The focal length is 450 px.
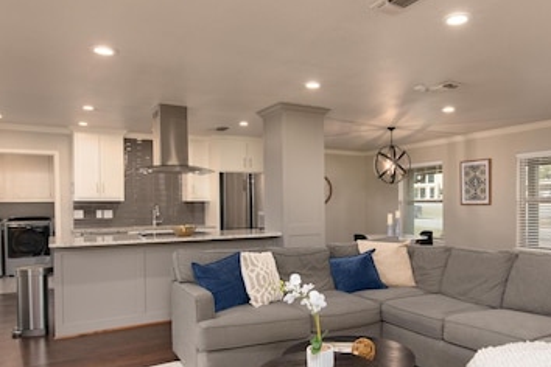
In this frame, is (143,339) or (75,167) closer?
(143,339)

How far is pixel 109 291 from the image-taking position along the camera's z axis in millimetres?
4891

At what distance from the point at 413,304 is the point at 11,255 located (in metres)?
5.96

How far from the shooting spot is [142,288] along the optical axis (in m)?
5.04

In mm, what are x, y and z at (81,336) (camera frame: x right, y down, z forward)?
(-1869, 1521, 4654)

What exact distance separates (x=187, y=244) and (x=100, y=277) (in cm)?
92

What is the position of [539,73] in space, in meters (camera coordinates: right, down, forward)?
(2.34, -0.97, 3.81)

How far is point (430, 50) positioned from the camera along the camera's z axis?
3339 millimetres

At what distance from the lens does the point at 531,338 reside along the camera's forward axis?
8.06 feet

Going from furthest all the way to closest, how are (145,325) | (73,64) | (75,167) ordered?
1. (75,167)
2. (145,325)
3. (73,64)

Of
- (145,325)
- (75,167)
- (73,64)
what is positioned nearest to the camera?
(73,64)

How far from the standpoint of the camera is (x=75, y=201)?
23.5 feet

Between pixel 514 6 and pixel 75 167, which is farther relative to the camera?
pixel 75 167

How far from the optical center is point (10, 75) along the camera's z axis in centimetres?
437

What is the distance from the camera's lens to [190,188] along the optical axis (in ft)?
25.5

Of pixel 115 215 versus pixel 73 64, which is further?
pixel 115 215

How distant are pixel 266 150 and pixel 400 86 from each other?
72.6 inches

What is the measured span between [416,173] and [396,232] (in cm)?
127

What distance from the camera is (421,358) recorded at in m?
3.13

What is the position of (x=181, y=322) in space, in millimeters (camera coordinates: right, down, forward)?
(-711, 1090, 3579)

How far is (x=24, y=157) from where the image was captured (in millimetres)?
7538

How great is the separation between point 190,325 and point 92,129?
4.71m

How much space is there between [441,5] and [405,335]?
7.60 feet
